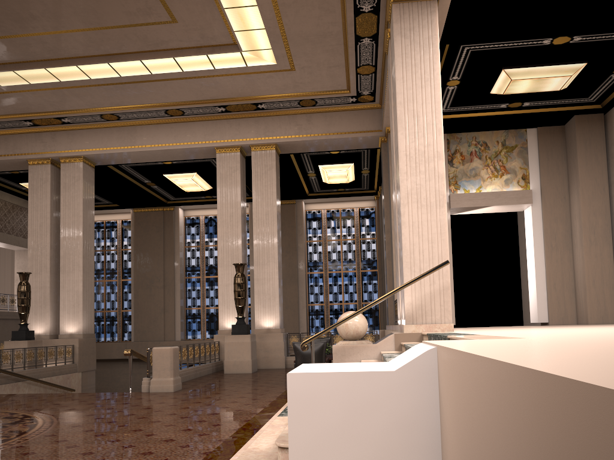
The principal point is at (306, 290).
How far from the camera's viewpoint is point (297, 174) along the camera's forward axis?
60.1 ft

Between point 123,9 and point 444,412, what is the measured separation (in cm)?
1060

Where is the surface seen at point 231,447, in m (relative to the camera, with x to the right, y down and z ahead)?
(-0.70, 1.46, 4.92)

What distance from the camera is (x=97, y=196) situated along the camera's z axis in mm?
20875

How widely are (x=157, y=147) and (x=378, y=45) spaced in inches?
279

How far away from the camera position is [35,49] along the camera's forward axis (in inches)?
463

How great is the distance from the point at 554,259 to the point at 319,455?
12.8m

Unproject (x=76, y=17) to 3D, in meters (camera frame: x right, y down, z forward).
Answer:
(-4.63, -5.49, 10.61)

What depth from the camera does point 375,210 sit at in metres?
22.0

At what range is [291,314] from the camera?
21468mm

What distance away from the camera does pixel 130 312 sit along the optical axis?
22892mm

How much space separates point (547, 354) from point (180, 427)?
4.87 metres

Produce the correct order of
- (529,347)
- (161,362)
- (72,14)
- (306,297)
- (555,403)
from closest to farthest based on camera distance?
(555,403)
(529,347)
(161,362)
(72,14)
(306,297)

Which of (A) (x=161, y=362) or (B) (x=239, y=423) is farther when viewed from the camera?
(A) (x=161, y=362)

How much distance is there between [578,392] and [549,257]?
46.9 feet

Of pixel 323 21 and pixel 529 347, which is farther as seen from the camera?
pixel 323 21

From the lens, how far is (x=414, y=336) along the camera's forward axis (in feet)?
26.2

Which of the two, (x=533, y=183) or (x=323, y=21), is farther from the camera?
(x=533, y=183)

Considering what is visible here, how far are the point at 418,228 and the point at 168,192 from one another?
48.2ft

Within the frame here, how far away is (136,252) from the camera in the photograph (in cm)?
2235

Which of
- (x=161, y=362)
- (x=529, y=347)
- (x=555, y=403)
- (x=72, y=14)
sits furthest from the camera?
(x=72, y=14)

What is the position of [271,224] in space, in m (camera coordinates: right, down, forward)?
(-0.99, -1.86, 14.95)

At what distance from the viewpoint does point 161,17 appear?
10.7 m
